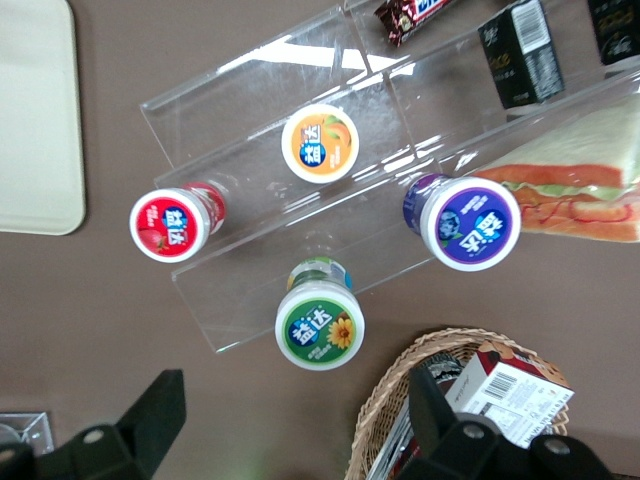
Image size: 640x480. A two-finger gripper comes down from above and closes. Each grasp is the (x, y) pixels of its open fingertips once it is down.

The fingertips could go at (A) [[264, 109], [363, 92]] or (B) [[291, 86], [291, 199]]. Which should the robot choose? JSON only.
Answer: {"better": "B", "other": "slips"}

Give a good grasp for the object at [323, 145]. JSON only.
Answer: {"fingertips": [[272, 153], [369, 138]]}

